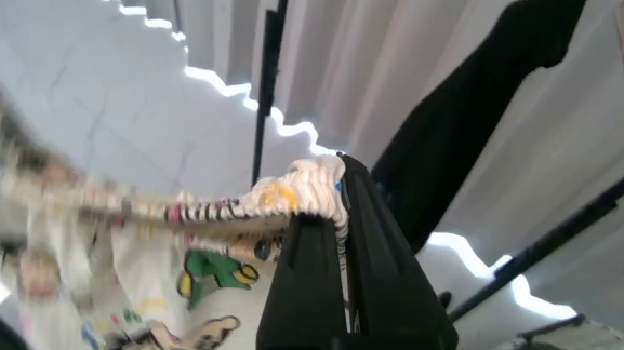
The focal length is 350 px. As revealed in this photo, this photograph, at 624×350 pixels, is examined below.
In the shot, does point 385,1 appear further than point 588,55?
Yes

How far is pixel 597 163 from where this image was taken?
39.65 inches

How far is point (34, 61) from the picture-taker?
5.355 feet

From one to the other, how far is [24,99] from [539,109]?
1972 millimetres

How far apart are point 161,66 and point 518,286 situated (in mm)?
1818

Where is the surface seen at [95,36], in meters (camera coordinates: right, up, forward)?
(-1.132, 0.727, 1.789)

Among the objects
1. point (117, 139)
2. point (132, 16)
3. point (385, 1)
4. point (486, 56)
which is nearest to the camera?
point (486, 56)

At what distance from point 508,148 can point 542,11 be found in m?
0.71

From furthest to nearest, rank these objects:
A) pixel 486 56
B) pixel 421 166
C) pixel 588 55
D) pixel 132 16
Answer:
pixel 132 16
pixel 588 55
pixel 421 166
pixel 486 56

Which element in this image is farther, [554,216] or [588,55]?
[554,216]

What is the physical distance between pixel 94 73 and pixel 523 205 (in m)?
1.91

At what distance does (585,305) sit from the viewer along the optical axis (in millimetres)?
1243

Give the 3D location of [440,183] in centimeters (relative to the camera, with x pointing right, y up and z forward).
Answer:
(25.1, -1.6, 69.1)

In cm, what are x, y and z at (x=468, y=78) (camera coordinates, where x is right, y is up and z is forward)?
(25.4, 15.7, 57.1)

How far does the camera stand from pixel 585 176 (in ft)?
3.43

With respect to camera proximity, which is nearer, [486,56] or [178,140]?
[486,56]

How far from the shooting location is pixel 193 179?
4.321 feet

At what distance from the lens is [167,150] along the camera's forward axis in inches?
54.64

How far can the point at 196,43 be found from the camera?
5.626 feet

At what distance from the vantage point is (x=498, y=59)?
1.812 feet

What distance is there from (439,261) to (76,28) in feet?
6.87

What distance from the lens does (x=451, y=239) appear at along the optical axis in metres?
1.36

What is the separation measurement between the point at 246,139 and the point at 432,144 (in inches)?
38.94
